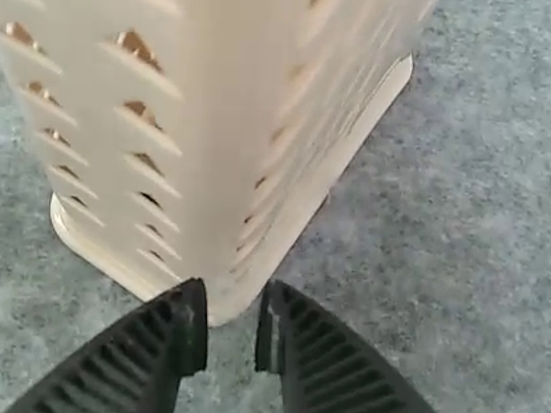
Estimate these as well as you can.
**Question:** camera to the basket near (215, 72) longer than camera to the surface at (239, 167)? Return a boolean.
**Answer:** false

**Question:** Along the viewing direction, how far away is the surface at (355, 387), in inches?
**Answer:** 3.9

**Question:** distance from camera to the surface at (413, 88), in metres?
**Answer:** 0.216

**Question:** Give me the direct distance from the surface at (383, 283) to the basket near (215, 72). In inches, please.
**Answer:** 4.5

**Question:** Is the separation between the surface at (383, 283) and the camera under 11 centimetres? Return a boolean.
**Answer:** false

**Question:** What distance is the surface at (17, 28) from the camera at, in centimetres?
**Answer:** 10.2

